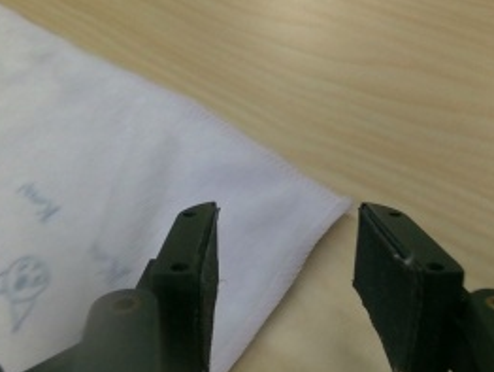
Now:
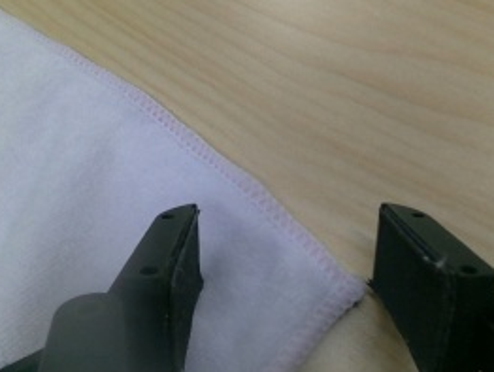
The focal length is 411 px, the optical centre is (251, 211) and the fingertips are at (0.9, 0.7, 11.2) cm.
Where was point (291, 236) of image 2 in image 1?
[303, 187]
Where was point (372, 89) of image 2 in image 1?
[371, 95]
